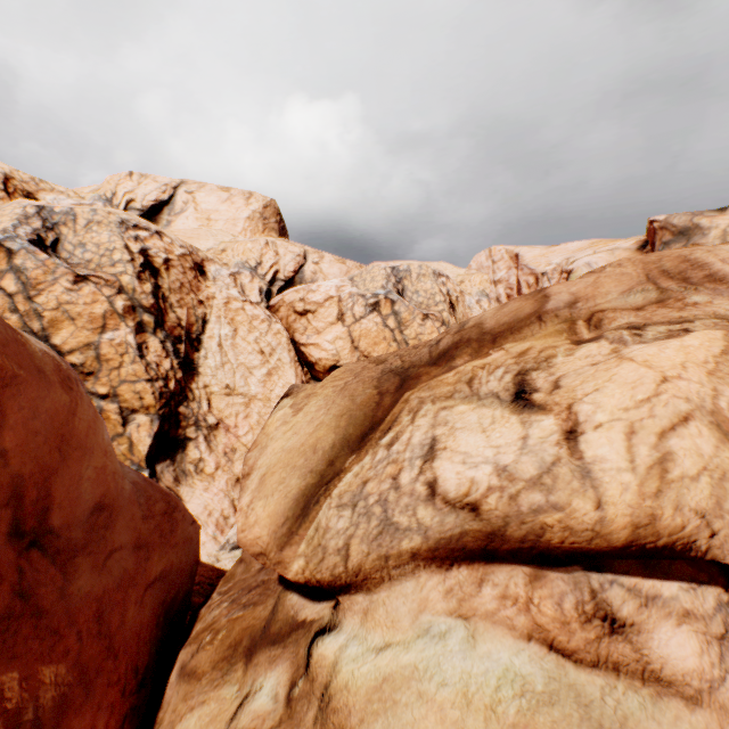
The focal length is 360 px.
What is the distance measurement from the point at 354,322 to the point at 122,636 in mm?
31107

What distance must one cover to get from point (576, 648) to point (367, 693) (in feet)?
7.89

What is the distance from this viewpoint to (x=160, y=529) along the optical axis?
815 cm

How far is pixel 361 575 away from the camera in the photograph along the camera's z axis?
5.04 meters

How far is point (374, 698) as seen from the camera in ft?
13.7

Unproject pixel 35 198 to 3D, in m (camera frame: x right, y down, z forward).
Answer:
(-50.35, -25.39, 55.84)

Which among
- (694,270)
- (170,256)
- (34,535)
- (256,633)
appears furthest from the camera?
(170,256)

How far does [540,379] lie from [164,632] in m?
9.16

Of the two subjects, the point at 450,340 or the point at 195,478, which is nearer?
the point at 450,340

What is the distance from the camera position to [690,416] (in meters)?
3.34

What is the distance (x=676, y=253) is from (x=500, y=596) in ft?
28.0

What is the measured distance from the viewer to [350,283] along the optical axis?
1534 inches

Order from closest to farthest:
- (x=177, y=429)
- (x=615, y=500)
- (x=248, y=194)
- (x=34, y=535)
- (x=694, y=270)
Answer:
(x=615, y=500)
(x=34, y=535)
(x=694, y=270)
(x=177, y=429)
(x=248, y=194)

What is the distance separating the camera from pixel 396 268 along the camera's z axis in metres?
39.7

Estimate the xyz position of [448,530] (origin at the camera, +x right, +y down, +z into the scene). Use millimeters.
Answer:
(1007, 1993, 4383)

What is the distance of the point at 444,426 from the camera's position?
580 centimetres

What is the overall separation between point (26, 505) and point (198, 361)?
24.7 m

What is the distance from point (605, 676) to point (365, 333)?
1284 inches

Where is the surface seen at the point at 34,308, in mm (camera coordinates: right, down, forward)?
(-18702, -3198, 20672)

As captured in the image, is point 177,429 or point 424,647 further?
point 177,429

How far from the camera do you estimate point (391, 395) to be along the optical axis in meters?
7.17

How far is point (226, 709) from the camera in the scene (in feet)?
17.7

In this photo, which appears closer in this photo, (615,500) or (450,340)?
(615,500)
